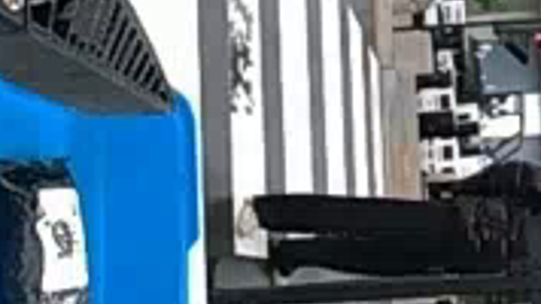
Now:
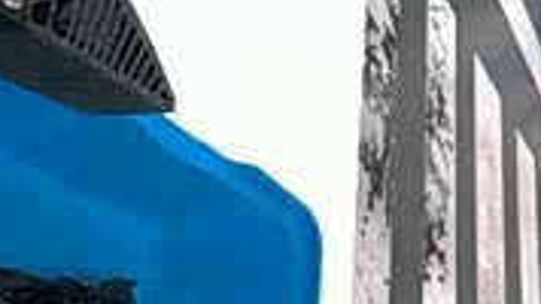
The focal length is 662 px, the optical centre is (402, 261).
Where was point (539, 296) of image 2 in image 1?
[343, 125]
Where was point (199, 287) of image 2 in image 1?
[103, 156]
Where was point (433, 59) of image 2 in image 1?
out of view
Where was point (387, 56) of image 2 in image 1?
out of view
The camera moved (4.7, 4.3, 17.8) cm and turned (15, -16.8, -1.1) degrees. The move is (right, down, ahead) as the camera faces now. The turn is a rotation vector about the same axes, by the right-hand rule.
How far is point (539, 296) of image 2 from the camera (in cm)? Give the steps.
In image 1: (343, 125)
Lens distortion: small
With the camera's turn undone = (343, 125) rotated by (-15, 16.8, 1.1) degrees = (541, 301)
Parallax in y = 301 - 296 = 5 px, too small to triangulate
Estimated depth ≈ 490.7 cm
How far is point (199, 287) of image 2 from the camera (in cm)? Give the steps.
In image 1: (103, 156)
Lens distortion: small
With the camera's turn undone = (103, 156) rotated by (-15, 16.8, 1.1) degrees = (317, 330)
Parallax in x = 317 - 199 = 118 px
Pixels from centre = 317 - 402 = -85 px
Depth = (focal length · move right - pixels from centre · move ahead) / parallax = (662 · 4.7 - (-85) · 17.8) / 118 = (3111.4 - (-1513)) / 118 = 4624.4 / 118 = 39.2 cm
